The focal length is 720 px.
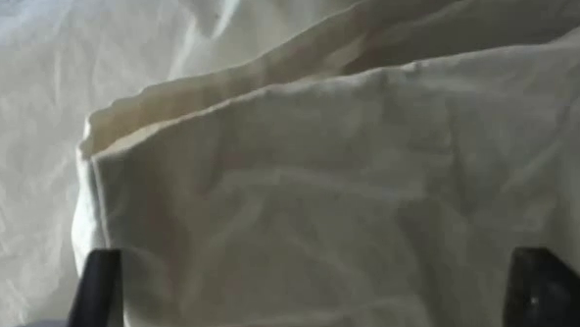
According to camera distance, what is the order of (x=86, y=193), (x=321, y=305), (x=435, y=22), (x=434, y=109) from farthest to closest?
(x=435, y=22)
(x=434, y=109)
(x=321, y=305)
(x=86, y=193)

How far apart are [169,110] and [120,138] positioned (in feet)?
0.073

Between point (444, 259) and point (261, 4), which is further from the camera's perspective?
point (261, 4)

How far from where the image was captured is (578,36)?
0.289 metres

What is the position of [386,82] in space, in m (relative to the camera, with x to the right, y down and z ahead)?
(0.025, -0.021, 0.198)

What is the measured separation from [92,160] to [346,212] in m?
0.066

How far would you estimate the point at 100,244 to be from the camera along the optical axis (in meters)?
0.149

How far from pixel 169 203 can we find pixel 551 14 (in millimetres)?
215

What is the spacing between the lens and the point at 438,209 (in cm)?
19.3

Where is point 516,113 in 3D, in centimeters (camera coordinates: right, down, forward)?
(6.3, -1.4, 21.6)

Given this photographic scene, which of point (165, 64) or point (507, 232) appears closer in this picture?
point (507, 232)

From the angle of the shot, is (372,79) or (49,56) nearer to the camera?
(372,79)

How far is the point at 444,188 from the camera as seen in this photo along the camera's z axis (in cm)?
19.6

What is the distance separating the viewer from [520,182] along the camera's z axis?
21.1 cm

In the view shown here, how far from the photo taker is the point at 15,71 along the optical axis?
0.266 metres

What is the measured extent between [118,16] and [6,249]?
0.126m

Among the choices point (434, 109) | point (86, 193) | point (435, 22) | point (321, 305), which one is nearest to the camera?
point (86, 193)

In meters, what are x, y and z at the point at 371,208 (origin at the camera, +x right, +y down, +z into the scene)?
(0.020, 0.011, 0.182)

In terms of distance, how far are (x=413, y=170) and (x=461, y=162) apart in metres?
0.018

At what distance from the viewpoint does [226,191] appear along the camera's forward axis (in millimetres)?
164

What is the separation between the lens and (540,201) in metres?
0.214

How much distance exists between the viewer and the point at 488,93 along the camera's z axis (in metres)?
0.216

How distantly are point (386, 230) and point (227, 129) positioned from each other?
4.8cm
